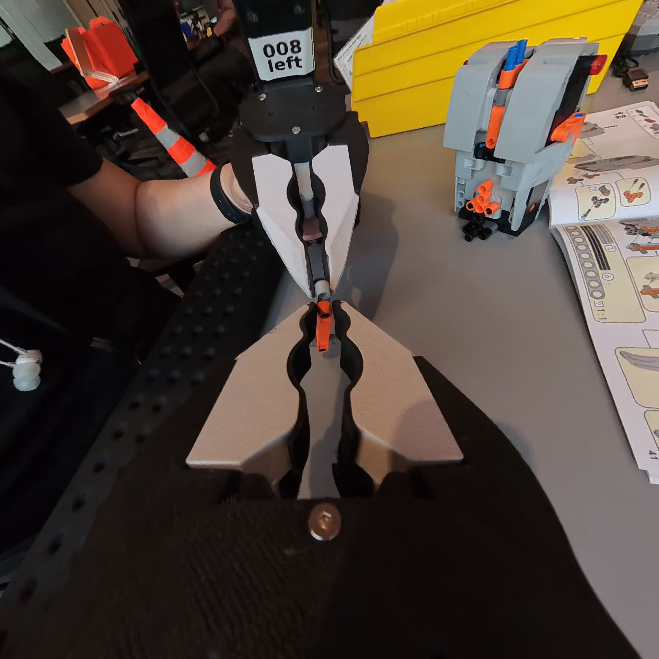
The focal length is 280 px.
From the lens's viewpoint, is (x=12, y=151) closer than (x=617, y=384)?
No

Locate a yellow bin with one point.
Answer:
[463,53]

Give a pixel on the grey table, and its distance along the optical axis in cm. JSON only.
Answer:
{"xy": [463, 321], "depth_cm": 20.2}

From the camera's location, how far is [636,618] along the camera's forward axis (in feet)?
0.355

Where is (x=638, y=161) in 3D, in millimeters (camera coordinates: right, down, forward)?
(254, -138, 227)

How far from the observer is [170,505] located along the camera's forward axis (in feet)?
0.184

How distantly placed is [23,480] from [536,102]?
0.409m

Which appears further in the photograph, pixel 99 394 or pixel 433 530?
pixel 99 394

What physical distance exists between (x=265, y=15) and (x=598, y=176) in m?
0.270

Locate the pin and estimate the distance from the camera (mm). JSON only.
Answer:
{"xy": [322, 287], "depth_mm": 157}

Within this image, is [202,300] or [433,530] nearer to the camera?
[433,530]

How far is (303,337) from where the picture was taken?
0.351 feet

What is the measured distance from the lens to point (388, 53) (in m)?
0.320

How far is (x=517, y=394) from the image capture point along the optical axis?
16.5 cm

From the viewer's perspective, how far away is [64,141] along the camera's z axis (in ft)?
0.929

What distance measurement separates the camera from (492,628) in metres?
0.039

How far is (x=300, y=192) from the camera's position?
0.212 metres

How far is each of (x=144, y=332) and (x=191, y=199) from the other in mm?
167

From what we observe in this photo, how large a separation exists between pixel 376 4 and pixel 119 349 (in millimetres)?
2067

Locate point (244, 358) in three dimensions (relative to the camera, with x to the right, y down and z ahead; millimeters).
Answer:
(-29, 10, 96)
